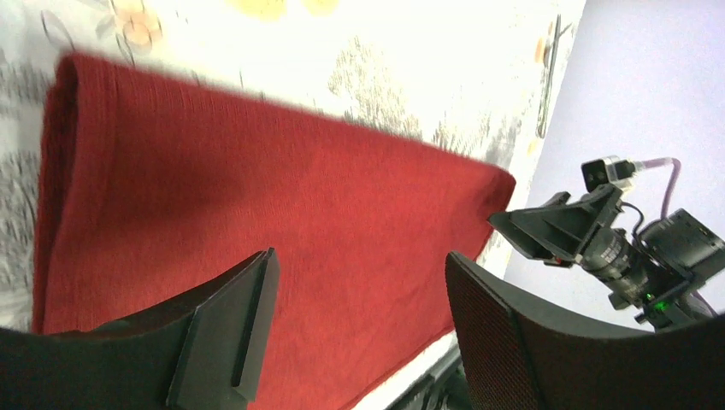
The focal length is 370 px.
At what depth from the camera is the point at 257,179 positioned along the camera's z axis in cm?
16.8

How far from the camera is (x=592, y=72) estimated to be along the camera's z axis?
2.432 feet

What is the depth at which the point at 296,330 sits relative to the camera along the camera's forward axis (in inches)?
9.18

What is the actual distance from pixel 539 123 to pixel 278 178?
0.61 m

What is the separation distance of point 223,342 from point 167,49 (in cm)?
10.2

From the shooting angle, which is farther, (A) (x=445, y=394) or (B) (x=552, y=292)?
(B) (x=552, y=292)

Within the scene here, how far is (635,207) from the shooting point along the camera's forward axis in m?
0.71

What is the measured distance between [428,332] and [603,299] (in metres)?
0.51

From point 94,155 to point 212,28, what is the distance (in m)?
0.06

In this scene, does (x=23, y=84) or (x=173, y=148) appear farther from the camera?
(x=173, y=148)

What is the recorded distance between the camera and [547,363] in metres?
0.06

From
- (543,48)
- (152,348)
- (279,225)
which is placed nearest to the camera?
(152,348)

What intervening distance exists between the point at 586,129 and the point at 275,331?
30.54 inches

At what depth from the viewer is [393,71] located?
244 mm

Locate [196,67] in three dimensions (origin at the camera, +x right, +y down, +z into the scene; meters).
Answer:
(-0.064, -0.053, 0.138)

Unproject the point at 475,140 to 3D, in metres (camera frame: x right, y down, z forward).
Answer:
(0.124, -0.076, 0.408)

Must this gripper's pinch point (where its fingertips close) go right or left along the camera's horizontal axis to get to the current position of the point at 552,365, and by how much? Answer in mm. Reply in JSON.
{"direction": "right", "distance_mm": 35}

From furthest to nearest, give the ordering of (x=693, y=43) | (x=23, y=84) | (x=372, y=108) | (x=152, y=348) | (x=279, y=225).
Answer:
1. (x=693, y=43)
2. (x=372, y=108)
3. (x=279, y=225)
4. (x=23, y=84)
5. (x=152, y=348)

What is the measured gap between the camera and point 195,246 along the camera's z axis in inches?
6.13

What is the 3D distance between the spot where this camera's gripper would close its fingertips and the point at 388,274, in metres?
0.17

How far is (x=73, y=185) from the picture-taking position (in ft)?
0.37

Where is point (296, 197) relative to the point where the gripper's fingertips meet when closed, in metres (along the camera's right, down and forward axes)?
(-0.033, -0.025, 0.042)

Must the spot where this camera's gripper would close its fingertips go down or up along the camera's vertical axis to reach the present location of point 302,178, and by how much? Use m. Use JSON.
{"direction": "up", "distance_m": 0.034}

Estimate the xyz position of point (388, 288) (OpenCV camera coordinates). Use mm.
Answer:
(21, 70, 325)

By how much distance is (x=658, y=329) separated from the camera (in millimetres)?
401

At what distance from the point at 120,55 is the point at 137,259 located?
0.07m

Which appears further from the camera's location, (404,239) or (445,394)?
(445,394)
